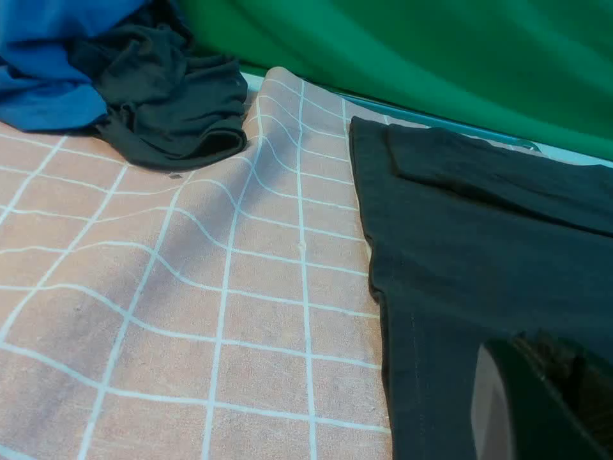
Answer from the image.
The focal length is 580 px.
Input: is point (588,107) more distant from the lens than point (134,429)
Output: Yes.
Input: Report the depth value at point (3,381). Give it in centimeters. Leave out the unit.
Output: 24.8
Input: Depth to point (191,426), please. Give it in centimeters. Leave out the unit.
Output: 26.7
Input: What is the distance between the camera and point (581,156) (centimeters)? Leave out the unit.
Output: 72.7
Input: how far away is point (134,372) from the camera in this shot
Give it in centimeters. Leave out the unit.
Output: 28.4
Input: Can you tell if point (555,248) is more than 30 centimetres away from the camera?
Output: Yes.
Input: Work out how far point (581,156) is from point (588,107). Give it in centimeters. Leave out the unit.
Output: 6.4
